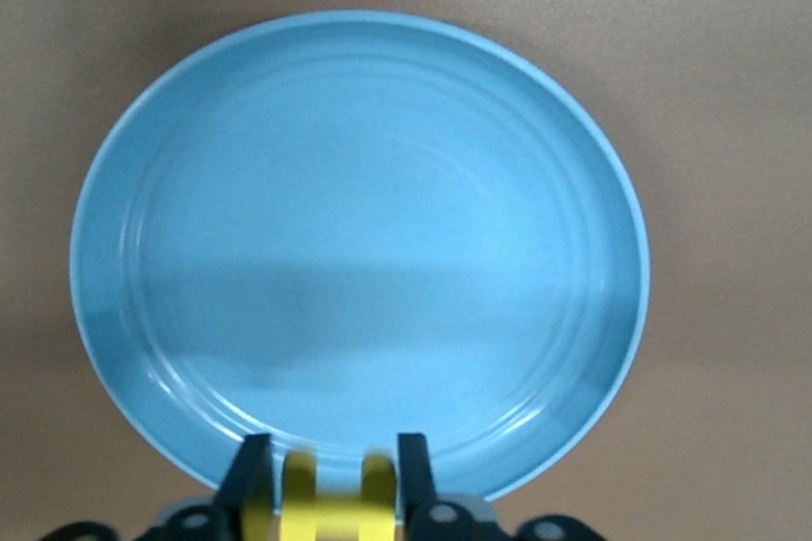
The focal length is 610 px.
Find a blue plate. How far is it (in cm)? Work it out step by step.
Location: (356, 231)
Opposite edges: (73, 238), (648, 264)
Span in the image = √((648 − 73)² + (264 − 238)²) = 576 px
Physical span ≈ 19.1 cm
Distance from the camera = focal length × physical span / span in the image = 610 × 19.1 / 576 = 20.2 cm
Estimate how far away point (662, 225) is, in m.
0.222
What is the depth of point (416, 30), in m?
0.179
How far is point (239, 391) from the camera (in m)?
0.242
